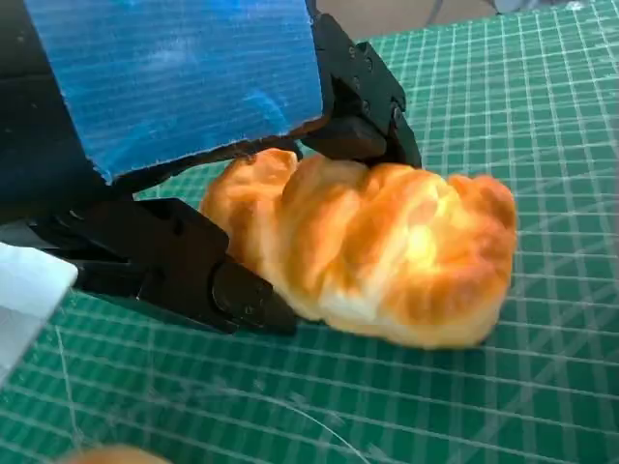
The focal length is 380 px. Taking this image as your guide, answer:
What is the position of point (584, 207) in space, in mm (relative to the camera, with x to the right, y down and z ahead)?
(105, -10, 142)

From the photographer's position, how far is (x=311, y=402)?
12.8 cm

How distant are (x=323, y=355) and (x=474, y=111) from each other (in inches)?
5.75

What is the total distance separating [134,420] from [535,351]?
144 millimetres

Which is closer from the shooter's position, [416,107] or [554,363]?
[554,363]

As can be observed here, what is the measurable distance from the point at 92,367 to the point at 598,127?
24.6 centimetres

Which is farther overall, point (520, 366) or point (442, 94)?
point (442, 94)

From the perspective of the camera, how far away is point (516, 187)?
0.517 ft

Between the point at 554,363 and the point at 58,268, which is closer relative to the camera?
the point at 554,363

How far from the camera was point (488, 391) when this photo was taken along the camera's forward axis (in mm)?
114

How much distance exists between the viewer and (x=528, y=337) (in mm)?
120

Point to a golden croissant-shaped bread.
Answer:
(387, 246)

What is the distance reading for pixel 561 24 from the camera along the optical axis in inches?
8.63

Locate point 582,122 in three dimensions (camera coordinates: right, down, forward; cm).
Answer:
(12.3, -5.1, 16.9)

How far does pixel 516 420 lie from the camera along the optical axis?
0.11 meters

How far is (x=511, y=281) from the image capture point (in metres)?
0.13

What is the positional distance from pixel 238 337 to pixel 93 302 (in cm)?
9.0

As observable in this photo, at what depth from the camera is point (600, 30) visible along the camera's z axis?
205mm
